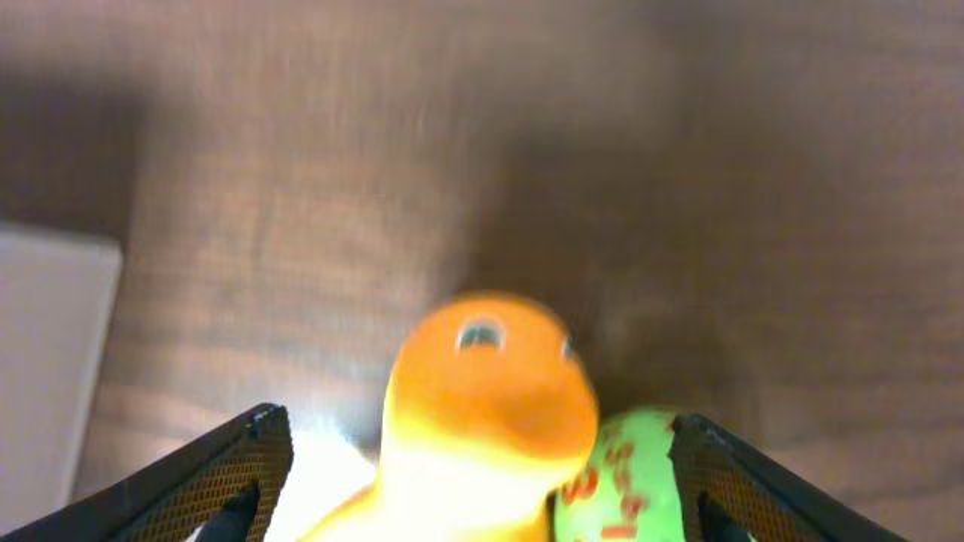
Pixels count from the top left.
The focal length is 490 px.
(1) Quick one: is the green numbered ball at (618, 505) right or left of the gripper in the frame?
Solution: right
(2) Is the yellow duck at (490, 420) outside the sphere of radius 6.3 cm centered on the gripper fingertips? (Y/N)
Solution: N
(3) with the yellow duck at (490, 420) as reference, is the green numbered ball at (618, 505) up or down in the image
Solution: down
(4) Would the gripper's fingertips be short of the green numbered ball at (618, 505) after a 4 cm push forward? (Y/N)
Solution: N
